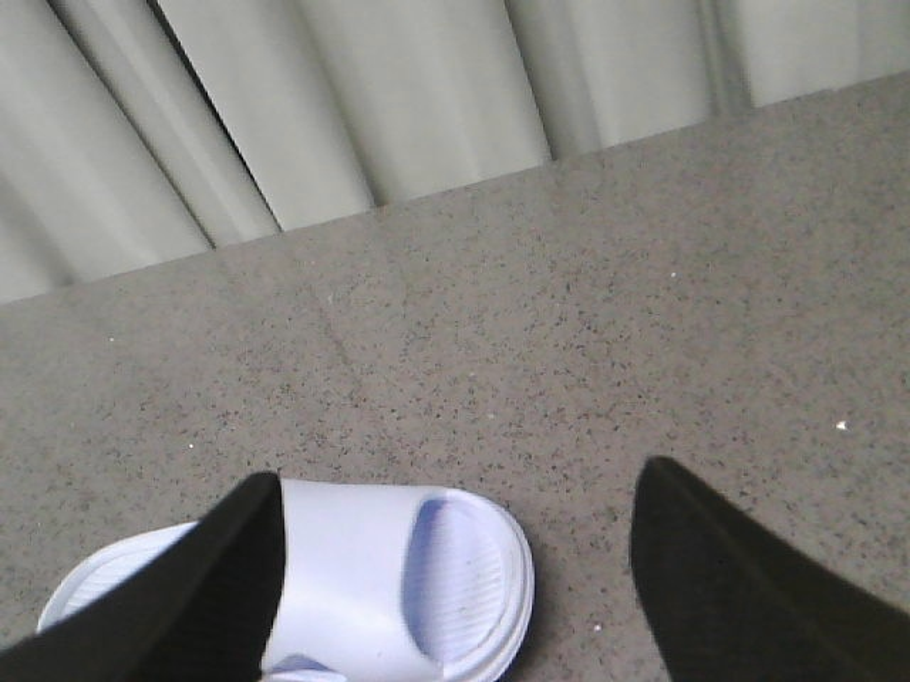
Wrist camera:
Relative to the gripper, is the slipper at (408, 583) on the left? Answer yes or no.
Yes.
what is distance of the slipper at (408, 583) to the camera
28.3 centimetres.
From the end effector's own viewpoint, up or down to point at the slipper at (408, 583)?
Down.
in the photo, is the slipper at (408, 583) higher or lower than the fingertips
Lower.
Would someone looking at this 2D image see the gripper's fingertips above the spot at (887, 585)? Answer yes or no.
Yes.
